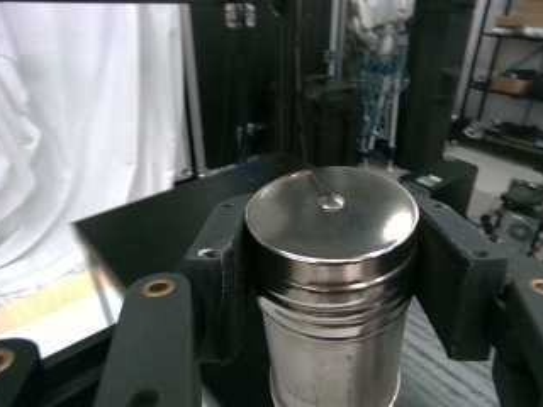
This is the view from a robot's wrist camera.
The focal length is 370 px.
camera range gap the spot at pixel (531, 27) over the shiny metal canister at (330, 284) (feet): 7.2
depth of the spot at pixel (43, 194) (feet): 5.2
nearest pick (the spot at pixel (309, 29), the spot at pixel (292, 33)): spot at pixel (292, 33)
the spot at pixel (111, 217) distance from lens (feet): 0.9
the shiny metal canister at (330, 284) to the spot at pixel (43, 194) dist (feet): 5.9
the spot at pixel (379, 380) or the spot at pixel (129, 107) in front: spot at pixel (379, 380)
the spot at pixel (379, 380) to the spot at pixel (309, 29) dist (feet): 7.6
